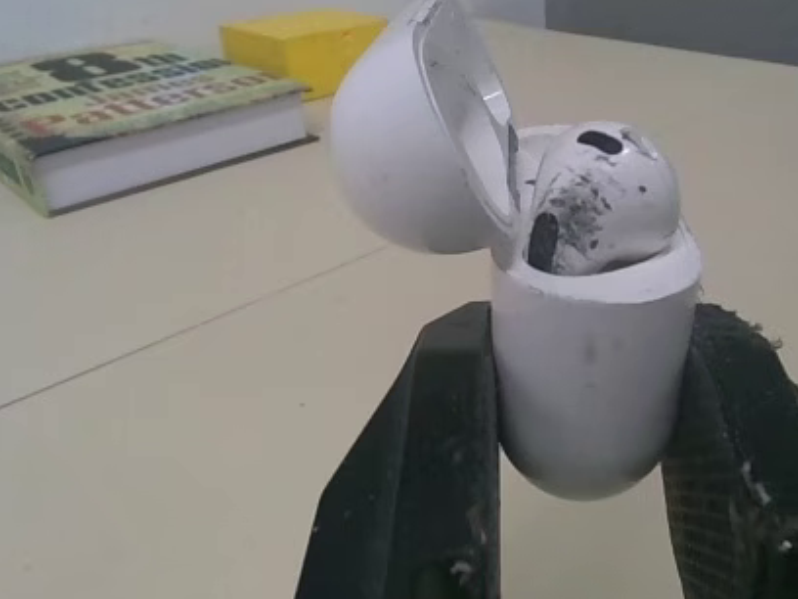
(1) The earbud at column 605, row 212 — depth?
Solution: 0.070 meters
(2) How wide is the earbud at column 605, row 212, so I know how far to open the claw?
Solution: 0.014 meters
